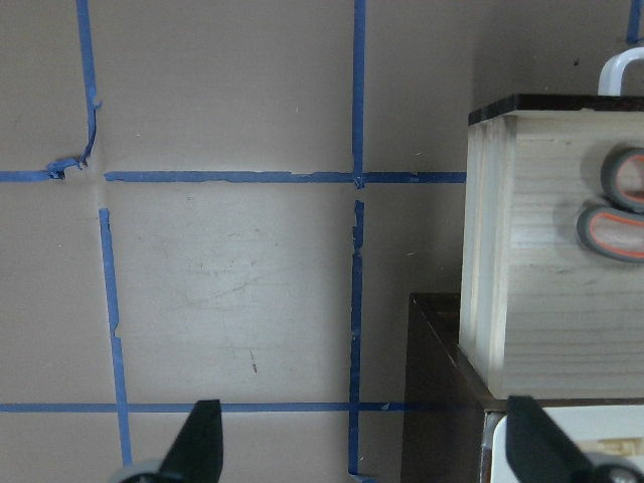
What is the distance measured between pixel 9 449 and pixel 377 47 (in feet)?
1.809

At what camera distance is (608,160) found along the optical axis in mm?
324

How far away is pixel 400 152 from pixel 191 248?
21.8 cm

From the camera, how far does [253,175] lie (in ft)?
1.422

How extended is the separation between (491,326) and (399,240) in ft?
0.564

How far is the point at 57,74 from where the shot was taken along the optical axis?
16.25 inches

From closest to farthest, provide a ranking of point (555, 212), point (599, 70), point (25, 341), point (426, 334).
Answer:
1. point (555, 212)
2. point (426, 334)
3. point (599, 70)
4. point (25, 341)

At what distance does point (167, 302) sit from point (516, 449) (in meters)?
0.385

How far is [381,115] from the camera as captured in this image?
0.425 metres

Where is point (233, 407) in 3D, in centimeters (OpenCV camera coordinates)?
(-9.4, 17.0, 48.5)

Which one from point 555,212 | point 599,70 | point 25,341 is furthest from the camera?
point 25,341

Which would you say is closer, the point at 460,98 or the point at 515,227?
the point at 515,227

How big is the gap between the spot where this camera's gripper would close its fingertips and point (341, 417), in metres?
0.352

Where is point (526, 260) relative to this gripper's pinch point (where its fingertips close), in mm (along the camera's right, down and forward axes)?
(132, -45, 173)

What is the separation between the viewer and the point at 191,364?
1.554 ft

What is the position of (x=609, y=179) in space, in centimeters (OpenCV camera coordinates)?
(19.5, -4.4, 32.0)

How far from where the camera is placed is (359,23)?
408mm

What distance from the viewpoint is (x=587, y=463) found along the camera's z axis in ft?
0.361

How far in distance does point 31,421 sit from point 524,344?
1.596ft

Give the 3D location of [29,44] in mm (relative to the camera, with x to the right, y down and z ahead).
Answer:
(-259, -174, 407)

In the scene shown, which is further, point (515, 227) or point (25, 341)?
point (25, 341)

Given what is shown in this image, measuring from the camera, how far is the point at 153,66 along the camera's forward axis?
41.3cm

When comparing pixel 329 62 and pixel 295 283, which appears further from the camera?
pixel 295 283

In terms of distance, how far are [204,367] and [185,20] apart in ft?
1.076

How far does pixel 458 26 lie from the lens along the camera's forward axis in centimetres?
41.0

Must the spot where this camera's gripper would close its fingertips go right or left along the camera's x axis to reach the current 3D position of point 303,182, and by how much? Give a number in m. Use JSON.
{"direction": "left", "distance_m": 0.032}

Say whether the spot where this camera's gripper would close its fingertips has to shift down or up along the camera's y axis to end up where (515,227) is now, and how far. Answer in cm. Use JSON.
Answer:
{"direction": "up", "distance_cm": 6.8}
